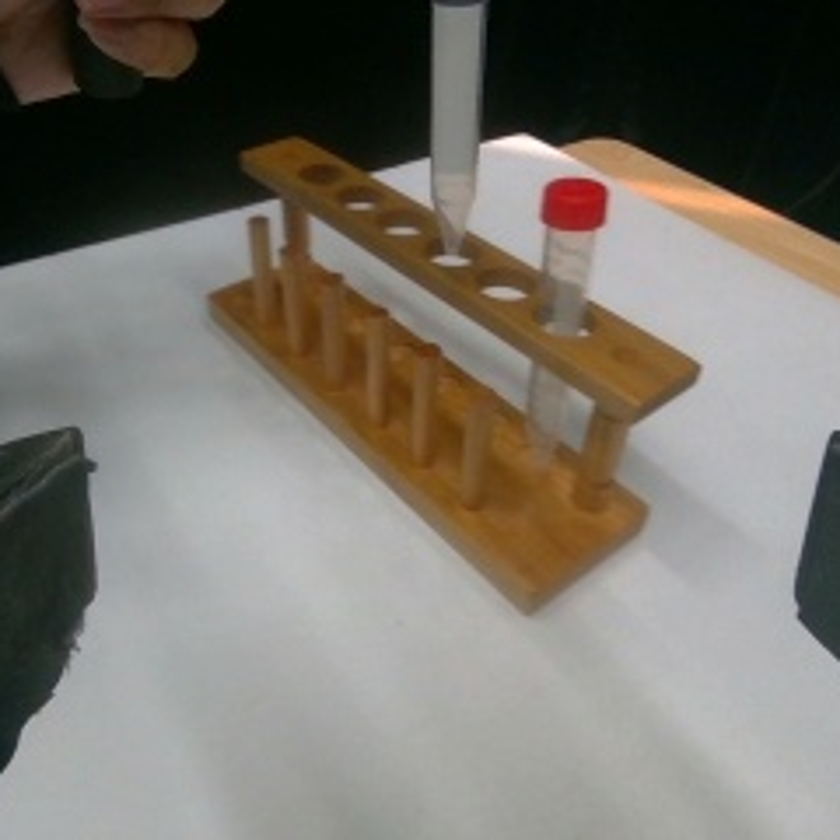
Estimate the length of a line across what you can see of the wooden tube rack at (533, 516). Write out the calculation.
True span ~ 10.0 cm
Opposite edges: (371, 464), (492, 251)
Apparent span = sqrt((492 - 371)**2 + (464 - 251)**2) = 245 px
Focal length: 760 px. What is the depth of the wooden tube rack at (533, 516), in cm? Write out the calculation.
Distance = focal length * true span / apparent span = 760 * 10.0 / 245 = 31.0 cm
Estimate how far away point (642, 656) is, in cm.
26.7
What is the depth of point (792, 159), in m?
1.380
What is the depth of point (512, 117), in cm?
152.2
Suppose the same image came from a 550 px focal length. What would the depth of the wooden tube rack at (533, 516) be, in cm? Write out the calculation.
Distance = focal length * true span / apparent span = 550 * 10.0 / 245 = 22.4 cm
